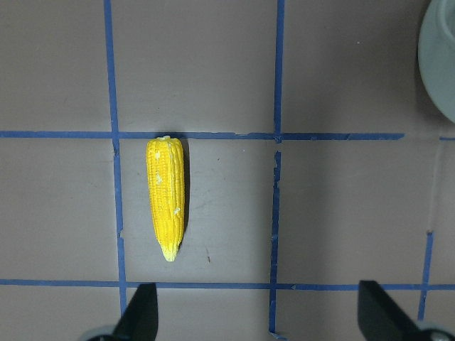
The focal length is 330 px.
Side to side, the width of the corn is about 4.2 centimeters.
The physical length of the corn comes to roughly 16.1 centimeters.
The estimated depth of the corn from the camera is 39.5 centimeters.
